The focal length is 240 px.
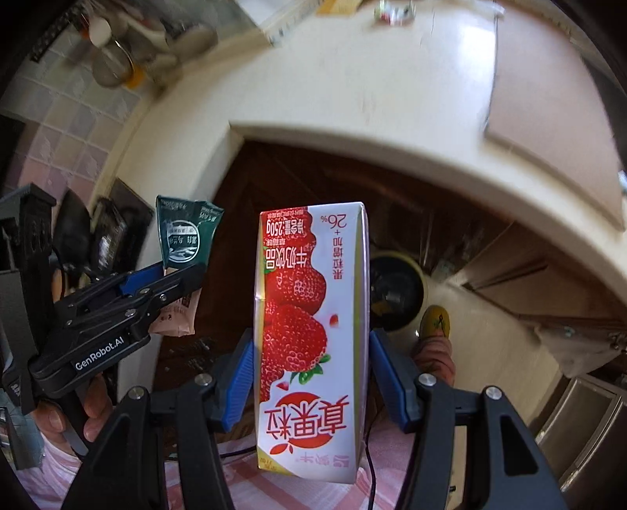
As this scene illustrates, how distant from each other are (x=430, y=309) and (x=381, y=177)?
66.4cm

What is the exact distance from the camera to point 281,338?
0.097 m

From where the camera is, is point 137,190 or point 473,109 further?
point 137,190

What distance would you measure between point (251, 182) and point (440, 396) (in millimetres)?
376

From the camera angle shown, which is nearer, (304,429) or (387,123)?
(304,429)

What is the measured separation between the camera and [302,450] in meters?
0.084

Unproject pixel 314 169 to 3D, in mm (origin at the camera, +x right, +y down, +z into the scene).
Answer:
(0, -137, 312)

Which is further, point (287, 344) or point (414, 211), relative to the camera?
point (414, 211)

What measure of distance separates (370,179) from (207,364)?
0.463 metres

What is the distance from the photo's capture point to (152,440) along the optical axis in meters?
0.050

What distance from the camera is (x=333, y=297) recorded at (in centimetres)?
9.6

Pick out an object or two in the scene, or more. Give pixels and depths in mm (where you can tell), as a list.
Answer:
- brown board (549, 98)
- white strawberry milk carton (309, 314): 97 mm
- green carton (188, 235): 147 mm
- round dark bin (396, 290): 779 mm

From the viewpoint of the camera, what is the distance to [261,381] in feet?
0.312

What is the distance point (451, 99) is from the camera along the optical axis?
14.4cm

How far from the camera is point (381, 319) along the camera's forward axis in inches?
31.18

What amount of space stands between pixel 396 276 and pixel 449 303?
224mm

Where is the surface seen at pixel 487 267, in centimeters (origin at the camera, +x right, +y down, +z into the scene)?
(26.2, -0.2, 29.5)

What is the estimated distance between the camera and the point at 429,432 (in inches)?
1.99
